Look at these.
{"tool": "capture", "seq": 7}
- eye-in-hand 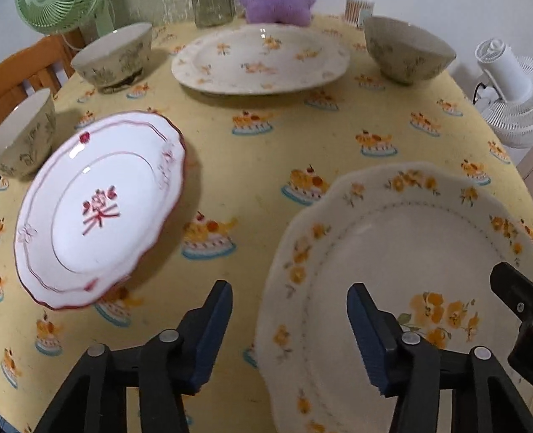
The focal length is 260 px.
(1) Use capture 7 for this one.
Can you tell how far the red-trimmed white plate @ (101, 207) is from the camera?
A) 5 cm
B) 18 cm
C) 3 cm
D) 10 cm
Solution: B
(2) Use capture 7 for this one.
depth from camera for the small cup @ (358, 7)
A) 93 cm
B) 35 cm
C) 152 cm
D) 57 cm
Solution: B
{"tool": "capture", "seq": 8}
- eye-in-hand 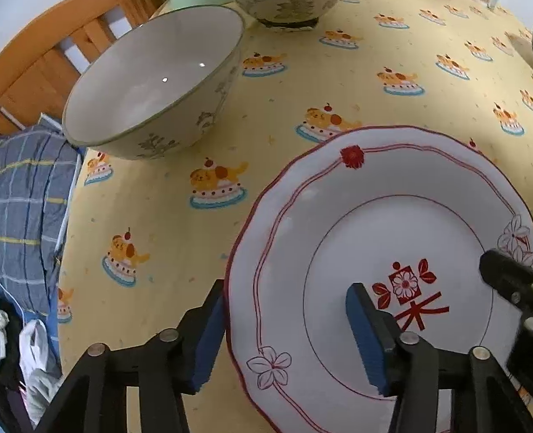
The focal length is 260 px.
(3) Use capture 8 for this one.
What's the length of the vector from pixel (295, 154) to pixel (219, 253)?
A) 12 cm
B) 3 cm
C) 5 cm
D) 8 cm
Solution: D
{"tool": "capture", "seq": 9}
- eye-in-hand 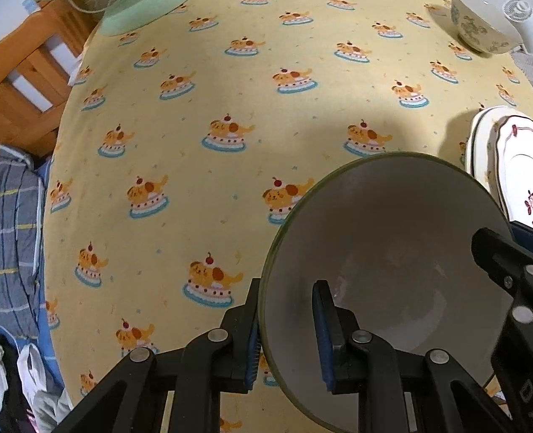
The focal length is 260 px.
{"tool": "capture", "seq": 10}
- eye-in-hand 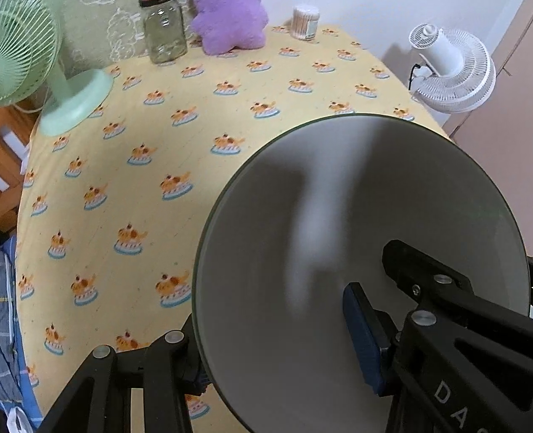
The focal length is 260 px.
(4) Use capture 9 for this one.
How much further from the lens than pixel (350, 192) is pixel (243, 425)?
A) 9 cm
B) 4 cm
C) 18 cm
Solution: B
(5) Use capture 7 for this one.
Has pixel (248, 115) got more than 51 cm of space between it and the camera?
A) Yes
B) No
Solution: B
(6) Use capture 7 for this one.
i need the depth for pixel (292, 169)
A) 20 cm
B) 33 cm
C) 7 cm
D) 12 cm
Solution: A
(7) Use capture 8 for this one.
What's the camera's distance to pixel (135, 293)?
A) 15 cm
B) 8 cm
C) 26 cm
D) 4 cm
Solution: A
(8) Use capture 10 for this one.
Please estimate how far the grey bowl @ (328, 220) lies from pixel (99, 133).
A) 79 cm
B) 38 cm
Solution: B
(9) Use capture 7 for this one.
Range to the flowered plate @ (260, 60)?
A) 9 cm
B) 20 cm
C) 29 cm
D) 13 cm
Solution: C
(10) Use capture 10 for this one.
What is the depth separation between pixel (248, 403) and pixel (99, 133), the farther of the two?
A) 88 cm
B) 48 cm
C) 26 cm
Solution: C
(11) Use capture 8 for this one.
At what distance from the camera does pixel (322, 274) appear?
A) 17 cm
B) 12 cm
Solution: B
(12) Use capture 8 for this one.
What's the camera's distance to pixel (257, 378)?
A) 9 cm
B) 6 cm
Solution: A
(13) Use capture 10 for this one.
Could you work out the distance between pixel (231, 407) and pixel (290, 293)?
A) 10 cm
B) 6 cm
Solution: B
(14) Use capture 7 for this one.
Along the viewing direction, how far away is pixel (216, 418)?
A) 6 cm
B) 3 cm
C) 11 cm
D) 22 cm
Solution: C
